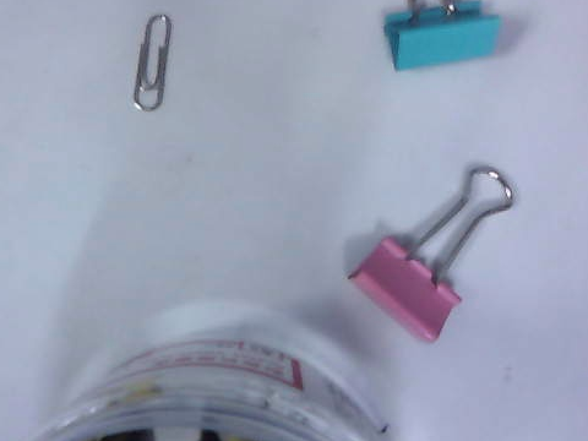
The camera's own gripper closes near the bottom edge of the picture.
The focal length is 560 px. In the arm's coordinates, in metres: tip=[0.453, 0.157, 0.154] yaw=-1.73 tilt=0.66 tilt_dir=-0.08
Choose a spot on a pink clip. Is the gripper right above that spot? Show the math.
Pink clip: at (408, 286)
Going straight down, the gripper lands at: (213, 369)
Offset right in the image ≈ 0.051 m
Offset up in the image ≈ 0.024 m
Image right, in the arm's axes = (cos(yaw), sin(yaw)) = (cos(-1.73), sin(-1.73)) = (-0.159, -0.987)
Image up, in the arm's axes = (-sin(yaw), cos(yaw)) = (0.987, -0.159)
Move = offset right × image right + offset up × image up = 0.051 × (-0.159, -0.987) + 0.024 × (0.987, -0.159) = (0.016, -0.054) m
New position = tip + move = (0.453, 0.157) + (0.016, -0.054) = (0.469, 0.103) m
Length of the move = √(0.016² + (-0.054)²) = 0.056 m
Lined up (within 0.02 m)? 0.056 ≥ 0.02, so no
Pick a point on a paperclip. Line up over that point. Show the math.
Paperclip: at (153, 64)
Going straight down, the gripper lands at: (213, 369)
Offset right in the image ≈ -0.020 m
Offset up in the image ≈ 0.086 m
Image right, in the arm's axes = (cos(yaw), sin(yaw)) = (cos(-1.73), sin(-1.73)) = (-0.159, -0.987)
Image up, in the arm's axes = (-sin(yaw), cos(yaw)) = (0.987, -0.159)
Move = offset right × image right + offset up × image up = -0.020 × (-0.159, -0.987) + 0.086 × (0.987, -0.159) = (0.088, 0.006) m
New position = tip + move = (0.453, 0.157) + (0.088, 0.006) = (0.541, 0.163) m
Length of the move = √(0.088² + 0.006²) = 0.088 m
Lined up already (within 0.02 m)? 0.088 ≥ 0.02, so no
